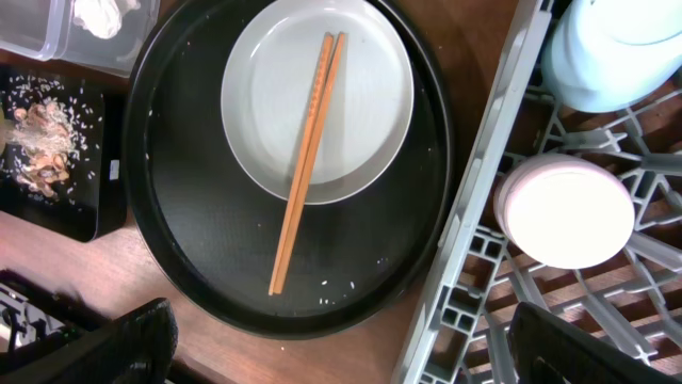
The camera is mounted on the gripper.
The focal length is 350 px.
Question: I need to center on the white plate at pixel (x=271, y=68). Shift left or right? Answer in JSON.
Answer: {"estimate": "left"}

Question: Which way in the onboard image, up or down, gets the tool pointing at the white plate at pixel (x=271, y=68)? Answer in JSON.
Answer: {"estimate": "up"}

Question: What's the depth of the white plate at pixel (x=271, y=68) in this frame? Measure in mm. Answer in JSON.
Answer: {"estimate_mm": 337}

